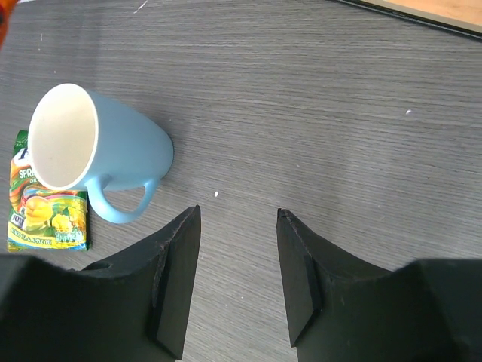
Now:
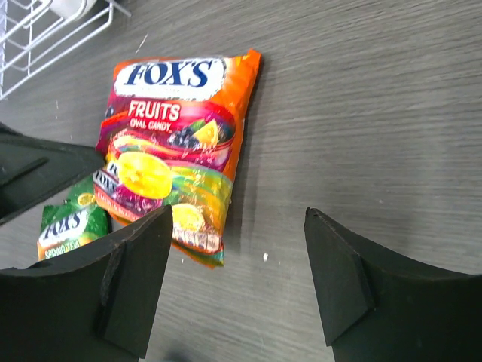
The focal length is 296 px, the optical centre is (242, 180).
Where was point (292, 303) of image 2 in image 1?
[229, 226]
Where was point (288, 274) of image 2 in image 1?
[230, 207]
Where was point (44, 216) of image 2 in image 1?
[19, 140]
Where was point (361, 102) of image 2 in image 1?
[299, 99]
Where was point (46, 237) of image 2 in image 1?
[22, 158]
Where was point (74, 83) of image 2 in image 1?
[64, 22]
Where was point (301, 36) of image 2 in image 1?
[270, 42]
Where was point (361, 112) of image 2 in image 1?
[298, 106]
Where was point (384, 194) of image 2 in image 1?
[300, 161]
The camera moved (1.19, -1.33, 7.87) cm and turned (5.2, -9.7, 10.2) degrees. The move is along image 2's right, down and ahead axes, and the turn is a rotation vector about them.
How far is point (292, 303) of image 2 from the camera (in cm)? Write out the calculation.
Same point in image 1: (229, 226)
Lens distortion: small
With the camera's turn undone = (229, 226) rotated by (-5.2, 9.7, -10.2) degrees = (290, 252)
Disparity in y = 252 − 303 = -51 px
Pixels from centre = 252 − 180 = 72 px
Depth = (focal length × move down − pixels from centre × move ahead) / disparity = (296 × (-1.33) − 72 × 7.87) / (-51) = (-393.68 − 566.64) / (-51) = -960.32 / (-51) = 18.8 cm
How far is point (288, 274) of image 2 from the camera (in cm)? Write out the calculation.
Same point in image 1: (230, 207)
Lens distortion: small
With the camera's turn undone = (230, 207) rotated by (-5.2, 9.7, -10.2) degrees = (288, 232)
Disparity in y = 232 − 274 = -42 px
Pixels from centre = 232 − 180 = 52 px
Depth = (focal length × move down − pixels from centre × move ahead) / disparity = (296 × (-1.33) − 52 × 7.87) / (-42) = (-393.68 − 409.24) / (-42) = -802.92 / (-42) = 19.1 cm
